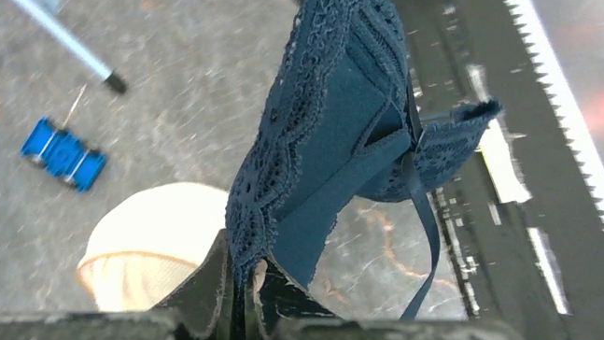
Q1. Find the true width of the small blue toy car at (73, 162).
A1. 53 millimetres

Q2. What's the end-to-end length of the small blue toy car at (73, 162)?
A2. 97 millimetres

